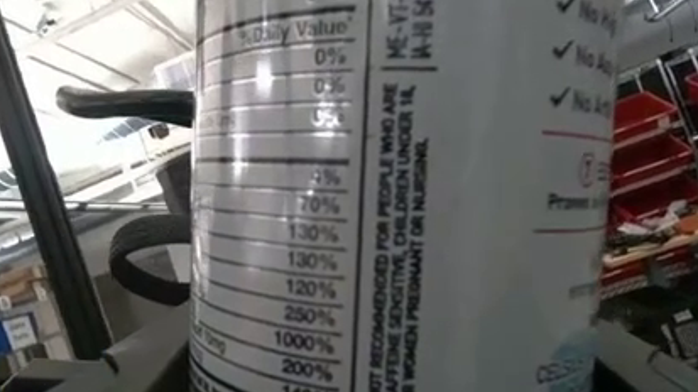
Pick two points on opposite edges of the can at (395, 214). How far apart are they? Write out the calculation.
True span ≈ 5.3 cm
Edges: (194, 211), (606, 219)
Apparent span = √((606 − 194)² + (219 − 211)²) = 412 px
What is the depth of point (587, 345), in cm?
6.7
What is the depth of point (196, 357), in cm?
7.6
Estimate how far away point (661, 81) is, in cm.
421.8
